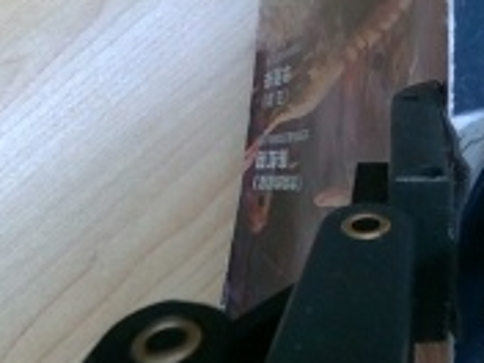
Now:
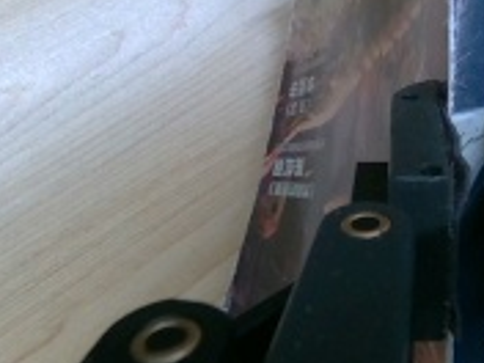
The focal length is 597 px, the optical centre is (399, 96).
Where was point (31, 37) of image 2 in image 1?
[21, 11]
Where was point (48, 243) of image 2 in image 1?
[70, 188]
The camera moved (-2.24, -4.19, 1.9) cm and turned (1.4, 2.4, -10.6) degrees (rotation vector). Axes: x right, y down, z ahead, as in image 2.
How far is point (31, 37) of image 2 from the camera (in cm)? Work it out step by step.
In image 1: (21, 11)
Lens distortion: small
With the camera's turn undone = (21, 11) rotated by (-1.4, -2.4, 10.6) degrees = (9, -48)
Parallax in y = -48 − 37 = -85 px
Pixels from centre = -48 − 96 = -144 px
Depth = (focal length × move down − pixels from centre × move ahead) / parallax = (597 × (-4.19) − (-144) × 1.9) / (-85) = (-2501.43 − (-273.6)) / (-85) = -2227.83 / (-85) = 26.2 cm
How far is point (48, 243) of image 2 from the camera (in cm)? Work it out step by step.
In image 1: (70, 188)
Lens distortion: small
With the camera's turn undone = (70, 188) rotated by (-1.4, -2.4, 10.6) degrees = (23, 139)
Parallax in y = 139 − 243 = -104 px
Pixels from centre = 139 − 96 = 43 px
Depth = (focal length × move down − pixels from centre × move ahead) / parallax = (597 × (-4.19) − 43 × 1.9) / (-104) = (-2501.43 − 81.7) / (-104) = -2583.13 / (-104) = 24.8 cm
